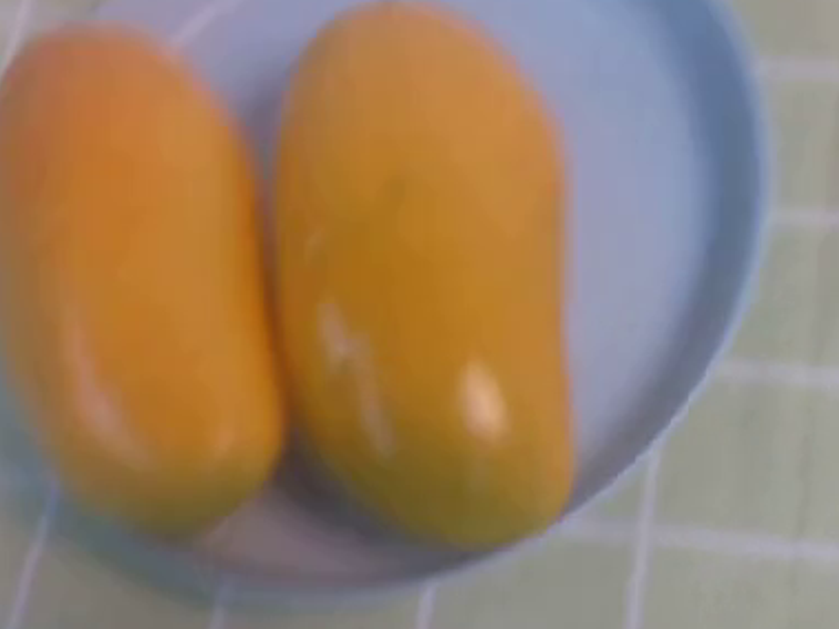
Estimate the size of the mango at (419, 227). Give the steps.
Physical size ~ 12.7 cm
Edge pixels: (414, 0), (428, 538)
Size in pixels = sqrt((428 - 414)**2 + (538 - 0)**2) = 538 px
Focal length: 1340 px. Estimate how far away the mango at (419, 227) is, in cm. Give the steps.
Distance from the camera = focal length * physical size / size in pixels = 1340 * 12.7 / 538 = 31.6 cm
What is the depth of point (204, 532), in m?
0.310
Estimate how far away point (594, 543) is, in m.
0.322
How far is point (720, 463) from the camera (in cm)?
32.6
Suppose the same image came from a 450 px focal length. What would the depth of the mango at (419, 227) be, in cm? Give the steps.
Distance from the camera = focal length * physical size / size in pixels = 450 * 12.7 / 538 = 10.6 cm
